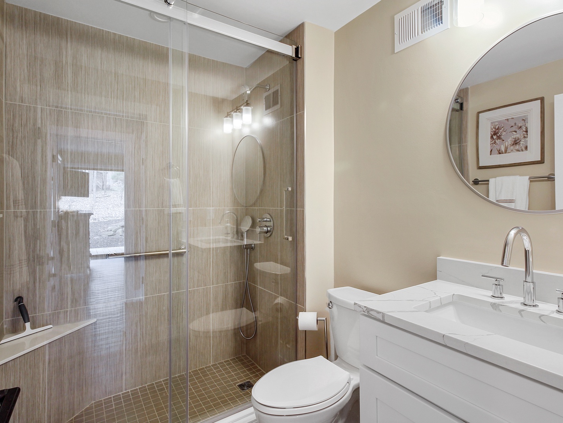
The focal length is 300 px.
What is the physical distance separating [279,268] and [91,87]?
1.40 m

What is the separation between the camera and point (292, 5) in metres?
1.82

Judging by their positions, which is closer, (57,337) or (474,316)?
(474,316)

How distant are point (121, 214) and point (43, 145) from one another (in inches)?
16.8

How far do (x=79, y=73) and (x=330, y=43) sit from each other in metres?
1.56

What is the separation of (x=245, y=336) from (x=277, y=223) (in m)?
0.72

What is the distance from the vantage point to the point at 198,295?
1.71 m

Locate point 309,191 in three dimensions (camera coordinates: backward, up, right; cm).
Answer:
(-205, 14, 19)

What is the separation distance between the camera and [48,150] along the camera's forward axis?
1.39 m

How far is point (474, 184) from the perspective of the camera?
132 cm

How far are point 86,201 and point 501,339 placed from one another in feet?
5.55

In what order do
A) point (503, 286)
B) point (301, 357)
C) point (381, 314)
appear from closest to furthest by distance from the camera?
point (381, 314)
point (503, 286)
point (301, 357)

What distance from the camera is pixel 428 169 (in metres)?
1.51

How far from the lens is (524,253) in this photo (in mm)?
1162

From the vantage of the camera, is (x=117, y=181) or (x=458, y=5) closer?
(x=458, y=5)

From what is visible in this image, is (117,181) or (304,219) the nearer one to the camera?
(117,181)

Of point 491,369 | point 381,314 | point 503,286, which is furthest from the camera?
point 503,286

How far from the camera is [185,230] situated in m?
1.64

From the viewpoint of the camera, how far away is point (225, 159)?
177 cm

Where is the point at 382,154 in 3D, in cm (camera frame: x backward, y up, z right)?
(-176, 33, 59)

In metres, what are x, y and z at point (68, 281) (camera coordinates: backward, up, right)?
(-1.45, -0.33, -0.99)

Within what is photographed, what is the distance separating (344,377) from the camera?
1.44m

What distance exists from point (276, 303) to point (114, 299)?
3.04 feet
